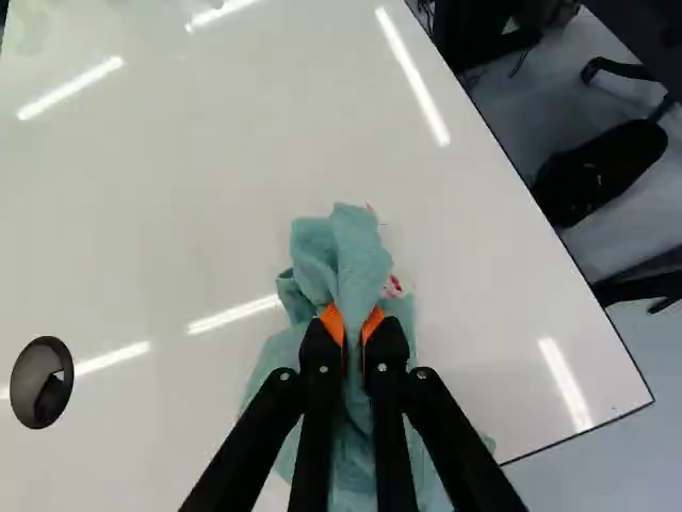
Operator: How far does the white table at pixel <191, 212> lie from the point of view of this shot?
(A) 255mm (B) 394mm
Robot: A
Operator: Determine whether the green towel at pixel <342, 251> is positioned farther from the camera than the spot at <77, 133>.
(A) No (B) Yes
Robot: A
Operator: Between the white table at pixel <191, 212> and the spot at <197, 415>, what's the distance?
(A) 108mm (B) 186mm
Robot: B
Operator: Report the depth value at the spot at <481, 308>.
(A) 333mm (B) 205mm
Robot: B
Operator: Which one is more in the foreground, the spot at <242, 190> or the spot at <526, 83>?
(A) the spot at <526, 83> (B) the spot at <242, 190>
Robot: B
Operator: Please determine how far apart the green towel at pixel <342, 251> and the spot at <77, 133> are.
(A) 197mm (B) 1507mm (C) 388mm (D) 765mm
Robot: C
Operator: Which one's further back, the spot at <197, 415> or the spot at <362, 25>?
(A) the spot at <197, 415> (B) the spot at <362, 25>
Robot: B
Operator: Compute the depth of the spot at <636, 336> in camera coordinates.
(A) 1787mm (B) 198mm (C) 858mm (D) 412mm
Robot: C
